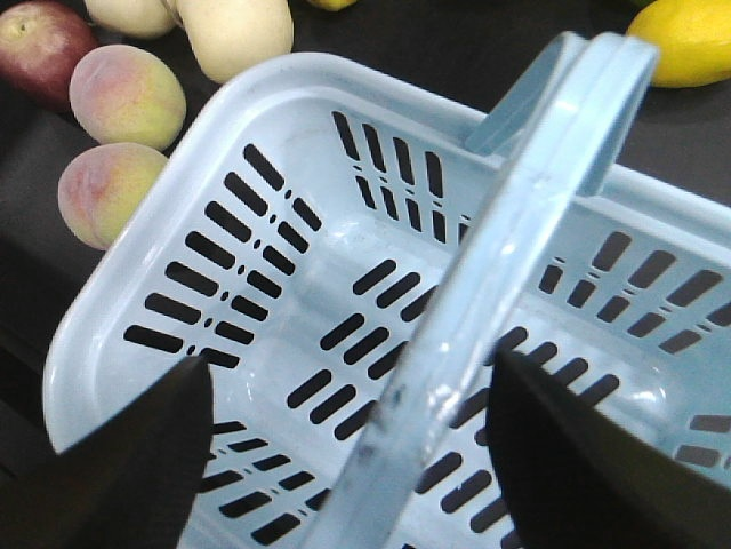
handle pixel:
(503, 263)
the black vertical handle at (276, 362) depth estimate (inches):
No black vertical handle in this image
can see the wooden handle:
N
